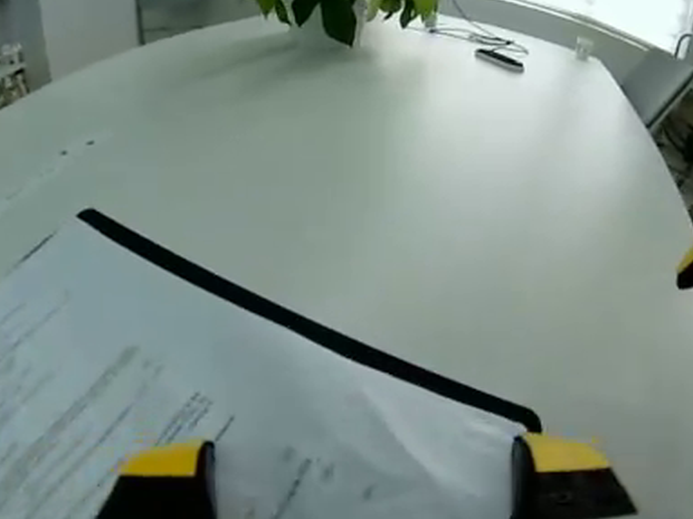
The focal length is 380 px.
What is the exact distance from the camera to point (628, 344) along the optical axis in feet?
0.55

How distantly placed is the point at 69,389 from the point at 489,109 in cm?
48.3

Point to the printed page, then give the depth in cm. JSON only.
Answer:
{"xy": [89, 380], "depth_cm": 13.6}

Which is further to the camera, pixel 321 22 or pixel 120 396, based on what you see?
pixel 321 22

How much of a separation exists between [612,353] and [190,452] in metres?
0.20

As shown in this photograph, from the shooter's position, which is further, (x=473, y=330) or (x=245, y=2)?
(x=245, y=2)

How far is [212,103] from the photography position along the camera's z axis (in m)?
0.40

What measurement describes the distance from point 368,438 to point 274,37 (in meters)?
0.86

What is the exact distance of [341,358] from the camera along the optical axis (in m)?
0.15

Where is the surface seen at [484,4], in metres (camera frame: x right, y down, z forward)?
(0.734, -1.412, 1.650)

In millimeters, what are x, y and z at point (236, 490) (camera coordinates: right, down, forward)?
(-39, 78, 109)

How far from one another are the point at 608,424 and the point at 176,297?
0.22 metres

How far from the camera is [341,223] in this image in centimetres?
23.3

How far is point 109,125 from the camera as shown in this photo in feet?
1.21

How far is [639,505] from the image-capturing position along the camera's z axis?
0.10 metres

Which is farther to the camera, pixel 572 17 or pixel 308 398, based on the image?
pixel 572 17

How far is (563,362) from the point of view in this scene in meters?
0.16

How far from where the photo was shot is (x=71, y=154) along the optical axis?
318 millimetres
